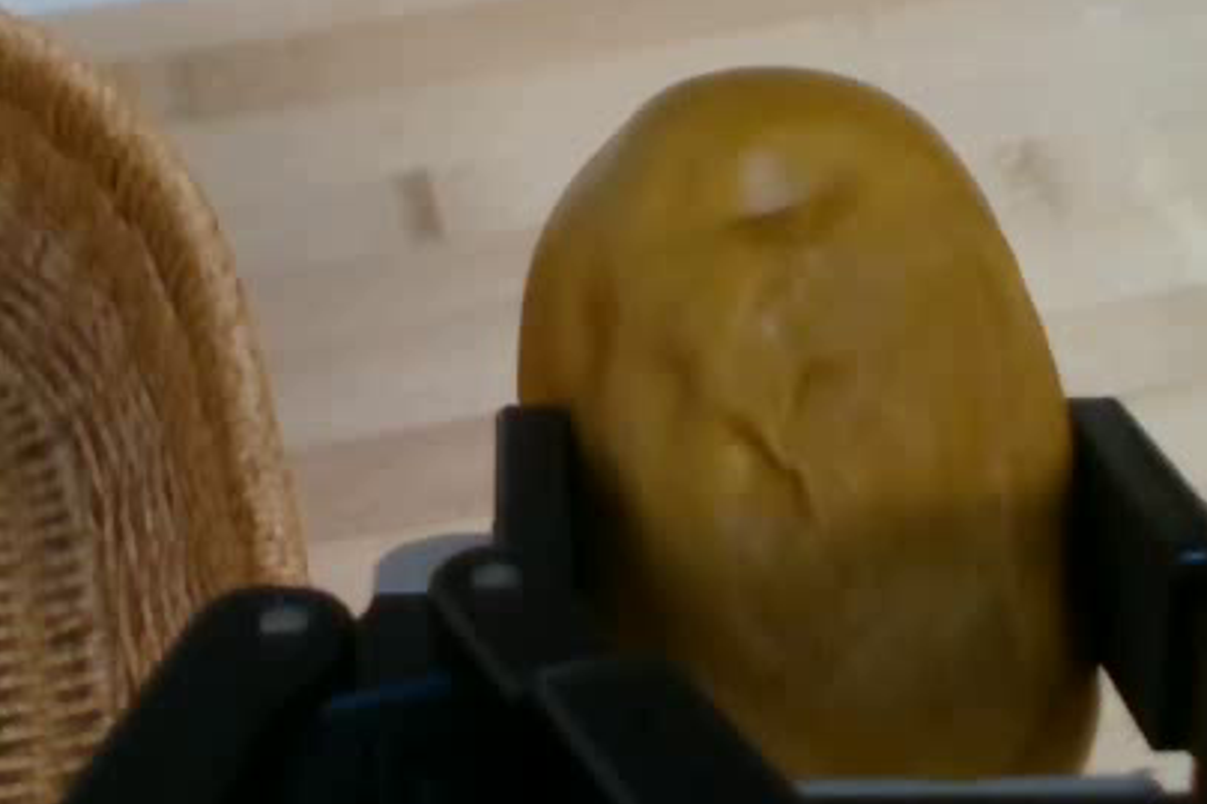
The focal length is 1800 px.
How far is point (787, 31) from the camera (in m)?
0.480
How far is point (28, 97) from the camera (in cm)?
39.5
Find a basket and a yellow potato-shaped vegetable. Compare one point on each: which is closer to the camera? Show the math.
Basket: at (46, 467), depth ≈ 40.7 cm
Yellow potato-shaped vegetable: at (784, 324), depth ≈ 16.2 cm
Depths: 16.2 < 40.7
Closer to the camera: yellow potato-shaped vegetable
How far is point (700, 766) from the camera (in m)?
0.103
